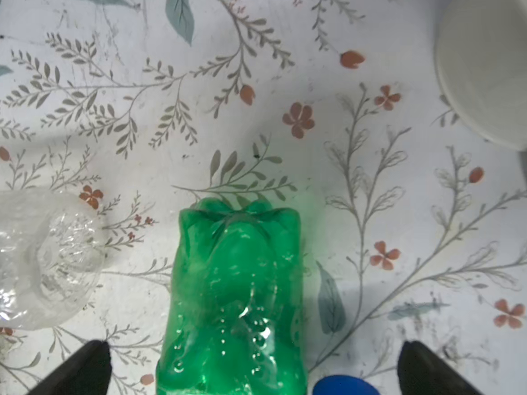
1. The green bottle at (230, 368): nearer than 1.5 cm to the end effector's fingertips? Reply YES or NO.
NO
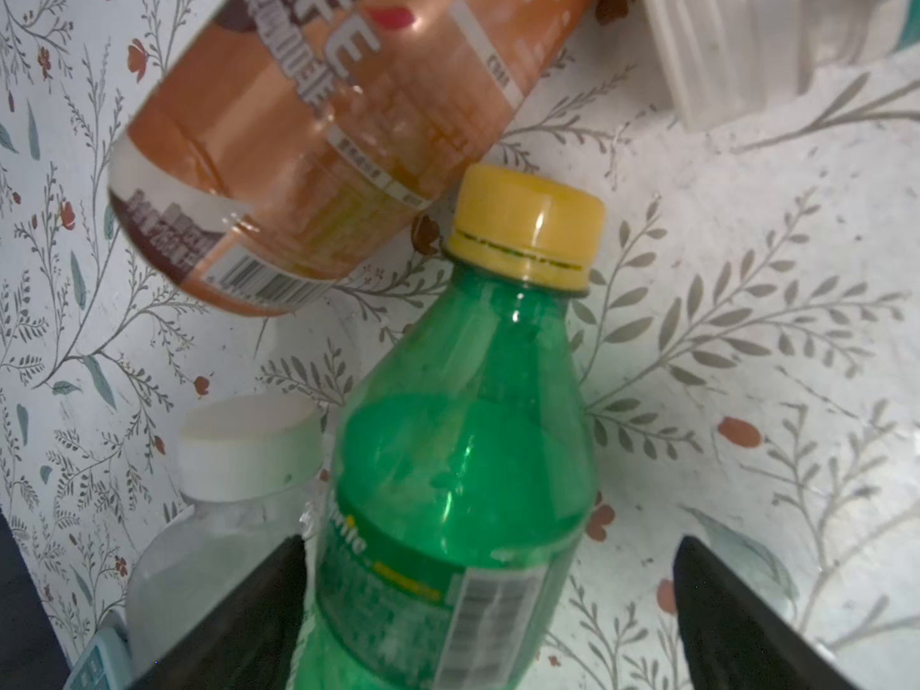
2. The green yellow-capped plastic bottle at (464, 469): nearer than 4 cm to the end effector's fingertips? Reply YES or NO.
YES
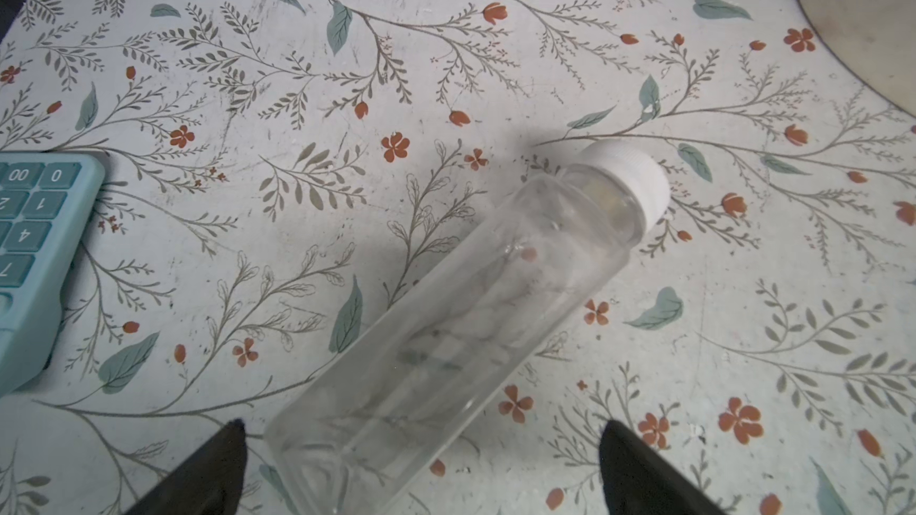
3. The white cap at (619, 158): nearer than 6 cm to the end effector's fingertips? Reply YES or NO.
NO
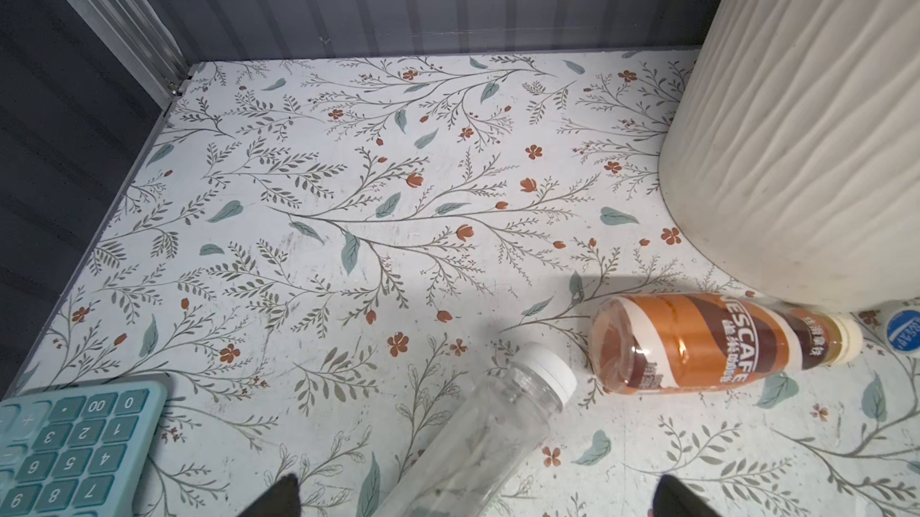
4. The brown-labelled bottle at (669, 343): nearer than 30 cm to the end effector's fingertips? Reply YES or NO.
YES
